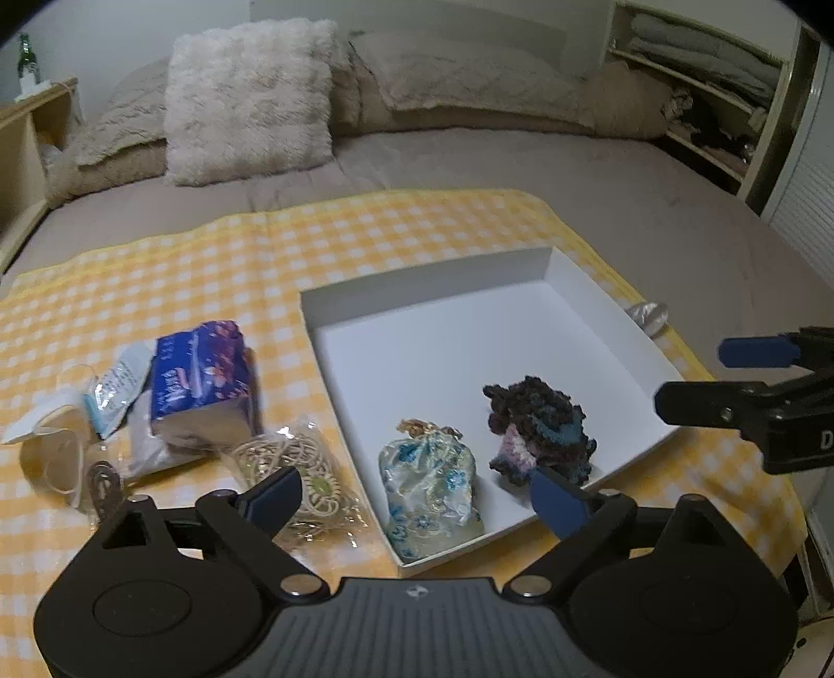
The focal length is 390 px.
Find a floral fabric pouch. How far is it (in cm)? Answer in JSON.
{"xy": [427, 469], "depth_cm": 25.6}
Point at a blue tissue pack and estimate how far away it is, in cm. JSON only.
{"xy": [201, 377], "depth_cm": 26.7}
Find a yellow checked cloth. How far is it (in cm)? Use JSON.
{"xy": [244, 267], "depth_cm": 45.6}
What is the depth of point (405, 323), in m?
0.404
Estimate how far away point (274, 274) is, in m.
0.452
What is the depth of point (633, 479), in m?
0.305
